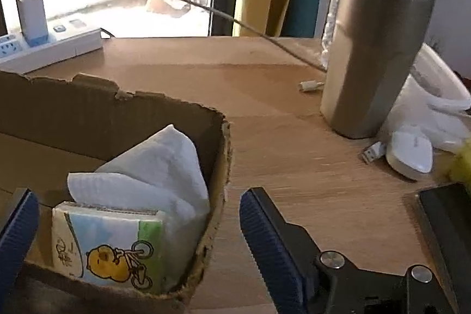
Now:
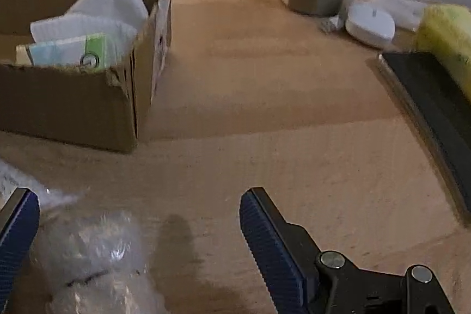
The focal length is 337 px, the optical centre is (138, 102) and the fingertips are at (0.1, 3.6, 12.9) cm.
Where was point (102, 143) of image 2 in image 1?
out of view
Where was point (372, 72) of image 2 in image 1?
[406, 212]
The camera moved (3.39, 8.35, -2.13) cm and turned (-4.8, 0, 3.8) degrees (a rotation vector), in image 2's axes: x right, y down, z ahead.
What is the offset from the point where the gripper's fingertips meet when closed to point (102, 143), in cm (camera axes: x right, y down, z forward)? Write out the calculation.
In image 1: out of view, so can't triangulate
Estimated depth ≈ 19.4 cm
Right of the camera = (x − centre x) × depth / focal length = (102 − 138) × 19.4 / 337 = -2.1 cm
Down from the camera = (y − centre y) × depth / focal length = (143 − 102) × 19.4 / 337 = 2.4 cm
Offset = (right, down, depth) − fingertips = (-2.1, 2.4, 19.4) − (0.1, 3.6, 12.9) = (-2.2, -1.2, 6.5) cm
Between the fingers? no
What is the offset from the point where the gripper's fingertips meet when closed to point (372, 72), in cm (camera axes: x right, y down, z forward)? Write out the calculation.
In image 1: (406, 212)
Lens distortion: too large to triangulate
Estimated depth ≈ 22.7 cm
Right of the camera ≈ 19.2 cm
Down from the camera ≈ -2.5 cm
Offset = (right, down, depth) − fingertips = (19.2, -2.5, 22.7) − (0.1, 3.6, 12.9) = (19.1, -6.1, 9.8) cm
Between the fingers? no
